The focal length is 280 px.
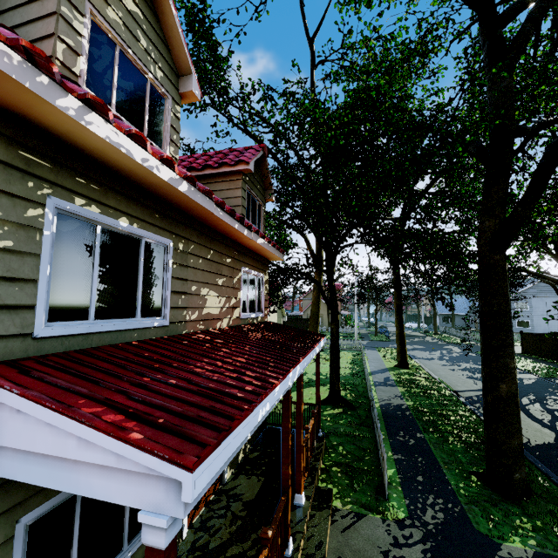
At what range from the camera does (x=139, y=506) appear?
1.69 meters

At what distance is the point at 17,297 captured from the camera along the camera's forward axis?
2.52m

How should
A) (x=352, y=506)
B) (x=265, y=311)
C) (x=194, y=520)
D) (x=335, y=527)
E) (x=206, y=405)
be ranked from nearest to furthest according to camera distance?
(x=206, y=405), (x=194, y=520), (x=335, y=527), (x=352, y=506), (x=265, y=311)

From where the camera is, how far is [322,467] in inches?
304

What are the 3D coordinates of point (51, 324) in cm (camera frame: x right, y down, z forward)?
(-230, 46, 283)

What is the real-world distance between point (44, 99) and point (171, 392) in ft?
8.82

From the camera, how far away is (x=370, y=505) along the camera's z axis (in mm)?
6223

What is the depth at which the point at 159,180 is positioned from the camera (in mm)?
3773

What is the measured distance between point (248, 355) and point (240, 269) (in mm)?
3470

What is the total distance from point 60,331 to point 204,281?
294 cm

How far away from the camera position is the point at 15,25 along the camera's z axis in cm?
306

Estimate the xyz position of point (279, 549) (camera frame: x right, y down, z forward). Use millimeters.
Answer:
(7, 4075, 4199)

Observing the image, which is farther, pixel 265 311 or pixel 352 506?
pixel 265 311

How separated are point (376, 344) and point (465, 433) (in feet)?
84.3

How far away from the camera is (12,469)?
197 centimetres

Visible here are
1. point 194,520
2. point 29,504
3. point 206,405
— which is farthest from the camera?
point 194,520

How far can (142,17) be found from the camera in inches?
162

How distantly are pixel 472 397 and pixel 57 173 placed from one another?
18.7 m

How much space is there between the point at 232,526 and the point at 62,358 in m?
4.63

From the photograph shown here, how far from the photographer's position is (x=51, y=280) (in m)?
2.86

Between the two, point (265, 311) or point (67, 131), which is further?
point (265, 311)

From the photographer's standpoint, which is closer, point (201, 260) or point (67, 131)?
point (67, 131)

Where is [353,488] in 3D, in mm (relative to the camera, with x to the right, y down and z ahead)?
(1841, 5179, 6891)
